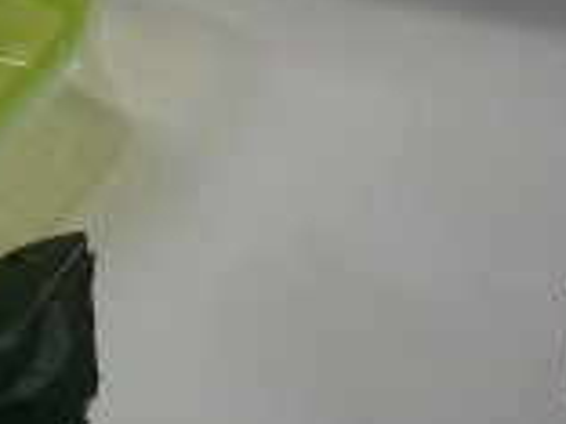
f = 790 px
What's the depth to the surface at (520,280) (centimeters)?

Roughly 17.9 cm.

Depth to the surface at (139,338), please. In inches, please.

Roughly 8.1 in from the viewpoint.

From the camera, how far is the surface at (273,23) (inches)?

The camera is 10.1 in from the surface at (273,23).

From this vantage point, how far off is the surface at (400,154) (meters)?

0.210 m, roughly.

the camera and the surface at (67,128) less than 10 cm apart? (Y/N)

N

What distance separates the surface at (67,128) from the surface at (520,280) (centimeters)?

15.7 cm

